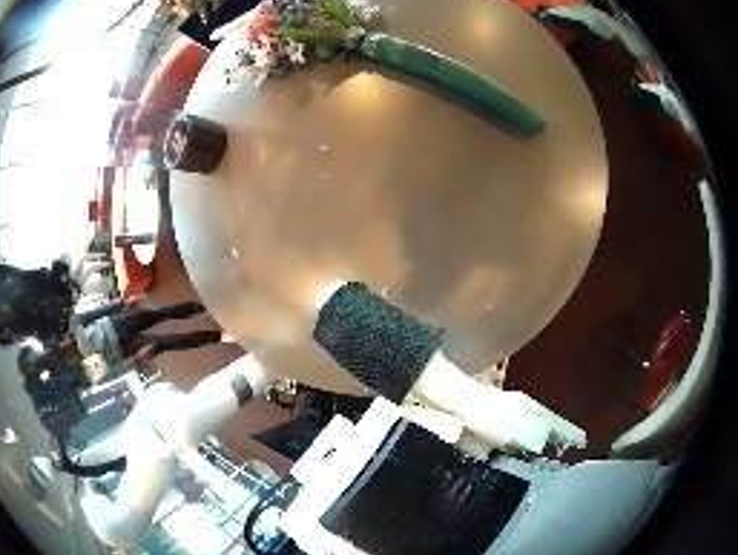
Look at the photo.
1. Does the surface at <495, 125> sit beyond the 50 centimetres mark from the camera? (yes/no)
no
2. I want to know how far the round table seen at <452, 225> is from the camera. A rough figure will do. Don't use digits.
twenty-six centimetres
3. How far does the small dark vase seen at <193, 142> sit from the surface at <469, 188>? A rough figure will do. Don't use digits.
forty-five centimetres
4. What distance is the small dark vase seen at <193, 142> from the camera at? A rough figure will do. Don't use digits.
twenty-seven centimetres
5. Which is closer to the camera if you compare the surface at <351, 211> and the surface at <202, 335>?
the surface at <351, 211>
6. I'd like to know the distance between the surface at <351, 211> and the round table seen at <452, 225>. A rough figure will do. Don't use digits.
thirteen centimetres
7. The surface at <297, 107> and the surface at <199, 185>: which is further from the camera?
the surface at <199, 185>
